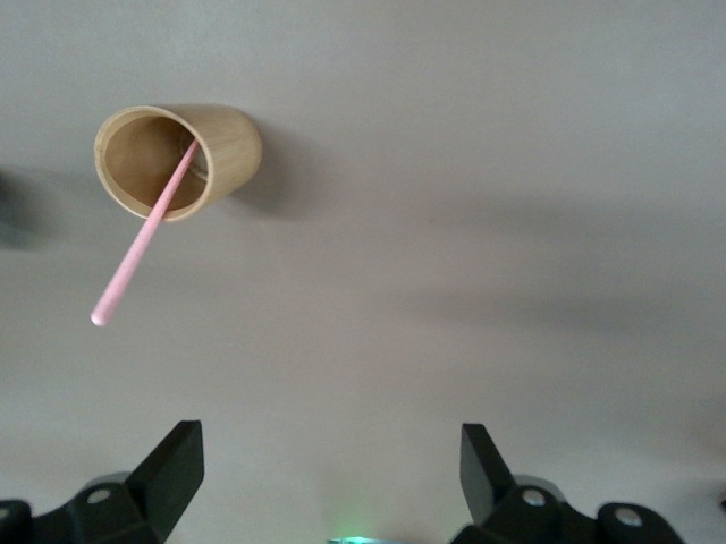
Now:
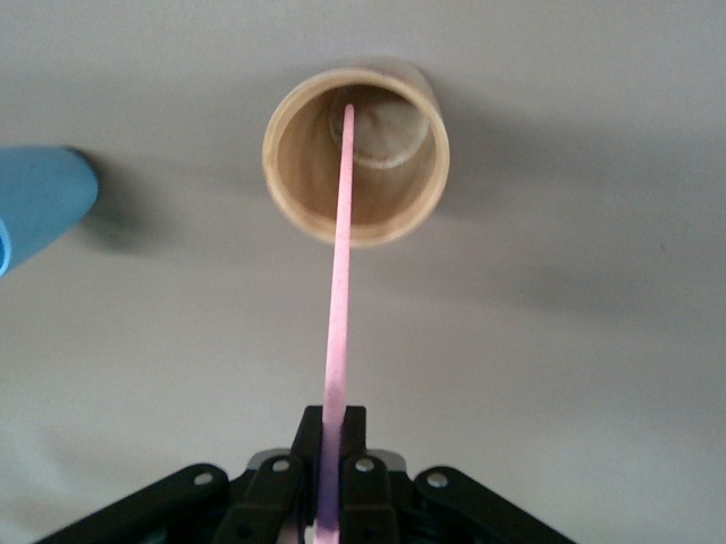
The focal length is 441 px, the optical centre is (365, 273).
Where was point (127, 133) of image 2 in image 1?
[16, 153]
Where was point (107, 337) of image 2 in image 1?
[7, 331]
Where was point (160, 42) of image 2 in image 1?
[37, 84]
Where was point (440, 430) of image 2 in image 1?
[299, 400]
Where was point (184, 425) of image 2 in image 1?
[80, 413]
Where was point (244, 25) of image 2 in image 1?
[98, 71]
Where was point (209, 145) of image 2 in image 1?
[81, 161]
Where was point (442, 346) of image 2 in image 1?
[285, 319]
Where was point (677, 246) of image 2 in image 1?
[443, 223]
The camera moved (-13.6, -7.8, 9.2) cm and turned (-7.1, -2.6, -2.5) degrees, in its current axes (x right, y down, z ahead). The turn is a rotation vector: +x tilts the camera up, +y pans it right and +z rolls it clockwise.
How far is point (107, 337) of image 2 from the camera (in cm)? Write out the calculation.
Match in image 1: (7, 331)
Lens distortion: small
Without the rotation = (7, 331) rotated by (7.1, 2.6, 2.5) degrees = (40, 260)
Shift in y = 260 - 337 = -77 px
Pixels from centre = 260 - 273 = -13 px
Depth = (focal length × move down - pixels from centre × move ahead) / shift = (441 × (-7.8) - (-13) × 9.2) / (-77) = (-3439.8 - (-119.6)) / (-77) = -3320.2 / (-77) = 43.1 cm
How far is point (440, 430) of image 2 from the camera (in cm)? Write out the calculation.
Match in image 1: (299, 400)
Lens distortion: small
Without the rotation = (299, 400) rotated by (7.1, 2.6, 2.5) degrees = (317, 340)
Shift in x = 317 - 440 = -123 px
Pixels from centre = 317 - 365 = -48 px
Depth = (focal length × move right - pixels from centre × move ahead) / shift = (441 × (-13.6) - (-48) × 9.2) / (-123) = (-5997.6 - (-441.6)) / (-123) = -5556 / (-123) = 45.2 cm
